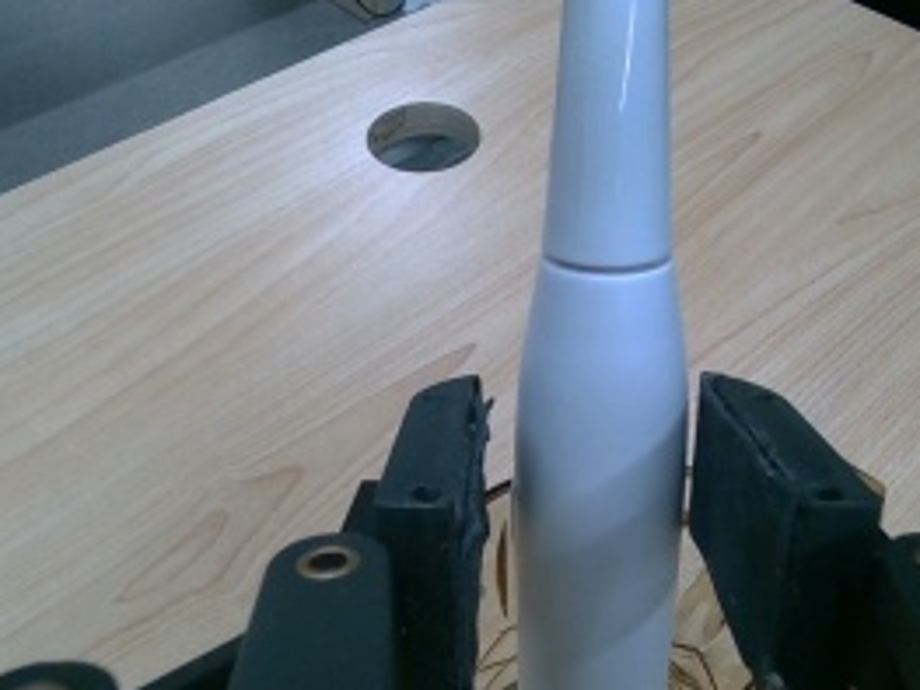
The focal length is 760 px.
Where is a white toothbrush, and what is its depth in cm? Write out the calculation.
Position in the image: (606, 411)
Edge pixels: (519, 395), (687, 396)
Apparent span = √((687 − 519)² + (396 − 395)²) = 168 px
Physical span ≈ 1.9 cm
Depth = focal length × physical span ÷ apparent span = 760 × 1.9 ÷ 168 = 8.6 cm
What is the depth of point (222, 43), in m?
1.387
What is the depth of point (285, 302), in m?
0.272
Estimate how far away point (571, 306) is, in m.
0.081
